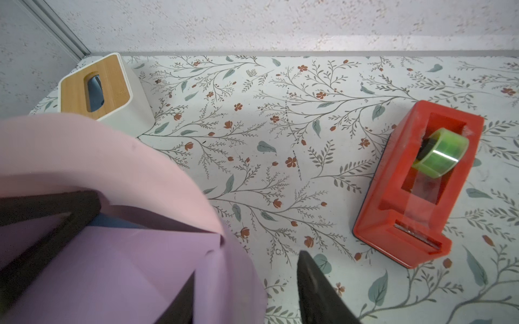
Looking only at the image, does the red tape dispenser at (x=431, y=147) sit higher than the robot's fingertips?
Yes

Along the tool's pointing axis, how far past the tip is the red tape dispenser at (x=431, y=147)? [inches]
Approx. 3.7 in

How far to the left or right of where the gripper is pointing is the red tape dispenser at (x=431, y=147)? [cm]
16.2 cm to the right

